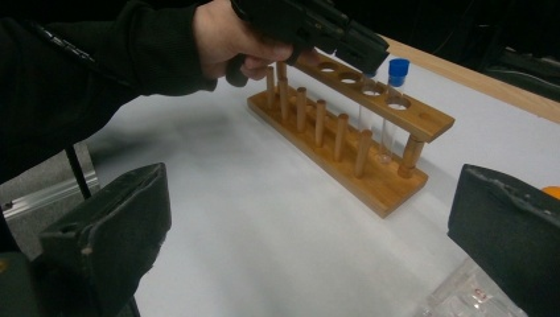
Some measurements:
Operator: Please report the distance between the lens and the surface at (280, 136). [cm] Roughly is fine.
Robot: 36 cm
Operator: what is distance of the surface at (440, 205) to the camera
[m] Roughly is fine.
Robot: 0.28 m
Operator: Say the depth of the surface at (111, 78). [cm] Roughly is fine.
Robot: 27 cm
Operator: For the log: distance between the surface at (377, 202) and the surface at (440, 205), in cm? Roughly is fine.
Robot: 7 cm
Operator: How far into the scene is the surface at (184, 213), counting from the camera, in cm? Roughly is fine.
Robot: 28 cm
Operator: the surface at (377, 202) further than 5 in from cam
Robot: Yes
